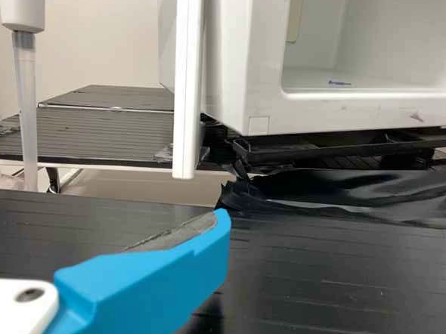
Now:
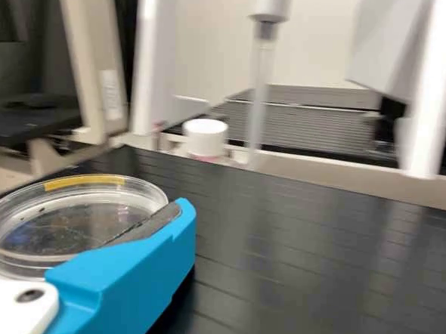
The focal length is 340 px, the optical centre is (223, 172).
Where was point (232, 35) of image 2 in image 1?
[53, 33]
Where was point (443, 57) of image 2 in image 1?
[186, 71]
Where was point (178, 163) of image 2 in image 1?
out of view
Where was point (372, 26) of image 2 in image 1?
[165, 33]
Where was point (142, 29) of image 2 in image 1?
out of view
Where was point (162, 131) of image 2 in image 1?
out of view
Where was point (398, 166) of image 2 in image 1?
hidden
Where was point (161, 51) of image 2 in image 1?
out of view
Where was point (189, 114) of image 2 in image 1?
out of view
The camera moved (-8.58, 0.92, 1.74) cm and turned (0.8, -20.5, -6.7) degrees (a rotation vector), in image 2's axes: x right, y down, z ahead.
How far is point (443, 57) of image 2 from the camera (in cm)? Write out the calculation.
Same point in image 1: (186, 71)
Lens distortion: small
With the camera's turn undone = (186, 71) rotated by (-0.8, 20.5, 6.7) degrees = (322, 77)
Shift in x = 322 - 443 = -121 px
Pixels from centre = 322 - 223 = 99 px
Depth = (focal length · move right - pixels from centre · move ahead) / shift = (340 · (-8.58) - 99 · 1.74) / (-121) = (-2917.2 - 172.26) / (-121) = -3089.46 / (-121) = 25.5 cm
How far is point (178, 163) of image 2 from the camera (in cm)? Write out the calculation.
Same point in image 1: out of view, so can't triangulate
Depth by eye ≈ 33.1 cm
